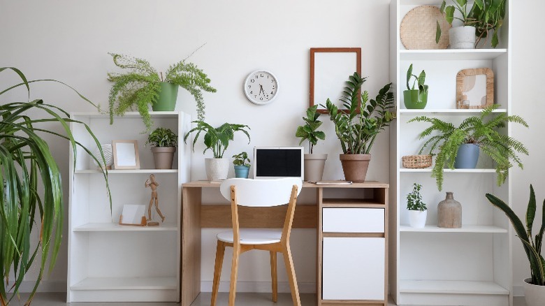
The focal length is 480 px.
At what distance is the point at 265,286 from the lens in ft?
11.4

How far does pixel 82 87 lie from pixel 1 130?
5.76 feet

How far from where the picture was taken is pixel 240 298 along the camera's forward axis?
329cm

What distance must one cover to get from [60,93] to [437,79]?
2771 millimetres

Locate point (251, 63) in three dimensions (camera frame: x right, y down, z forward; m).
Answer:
(-0.16, -0.66, 3.53)

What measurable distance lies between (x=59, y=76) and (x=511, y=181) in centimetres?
333

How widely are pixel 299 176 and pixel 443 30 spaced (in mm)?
1479

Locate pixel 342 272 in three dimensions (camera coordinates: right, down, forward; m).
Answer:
(0.44, 0.75, 2.98)

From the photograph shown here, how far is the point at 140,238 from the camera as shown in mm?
3529

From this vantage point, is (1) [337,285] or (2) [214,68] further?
(2) [214,68]

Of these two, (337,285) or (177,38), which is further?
(177,38)

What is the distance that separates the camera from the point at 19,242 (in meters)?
1.66

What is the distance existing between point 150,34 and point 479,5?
2293 millimetres

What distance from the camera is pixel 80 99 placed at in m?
3.55

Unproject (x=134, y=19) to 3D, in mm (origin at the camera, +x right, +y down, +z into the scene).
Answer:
(-1023, -992, 3555)

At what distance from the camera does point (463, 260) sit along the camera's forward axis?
345 cm

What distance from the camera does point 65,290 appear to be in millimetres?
3484

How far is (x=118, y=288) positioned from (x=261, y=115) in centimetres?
155

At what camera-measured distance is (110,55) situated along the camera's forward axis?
3551 mm

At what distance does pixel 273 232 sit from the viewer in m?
3.03
